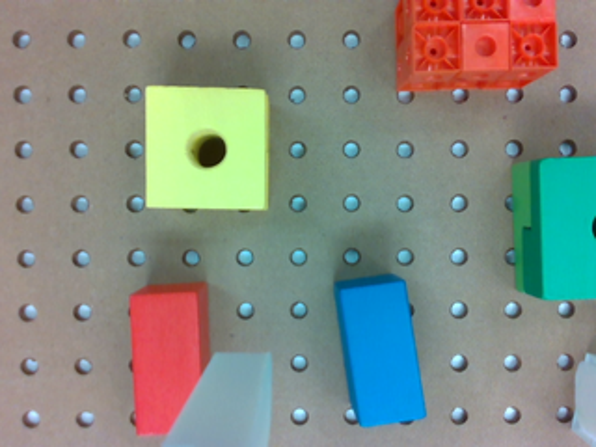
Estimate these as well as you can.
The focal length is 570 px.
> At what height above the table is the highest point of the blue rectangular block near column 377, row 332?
about 3.0 centimetres
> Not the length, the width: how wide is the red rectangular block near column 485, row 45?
about 1.9 centimetres
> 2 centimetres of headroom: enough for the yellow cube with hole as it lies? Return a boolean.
false
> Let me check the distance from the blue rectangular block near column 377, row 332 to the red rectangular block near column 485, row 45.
about 12.6 centimetres
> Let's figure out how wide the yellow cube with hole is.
about 5.0 centimetres
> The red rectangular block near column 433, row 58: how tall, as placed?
about 3.9 centimetres
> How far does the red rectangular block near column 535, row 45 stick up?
about 3.8 centimetres
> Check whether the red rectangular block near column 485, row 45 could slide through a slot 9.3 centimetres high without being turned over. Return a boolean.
true
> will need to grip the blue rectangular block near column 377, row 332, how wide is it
about 3.0 centimetres
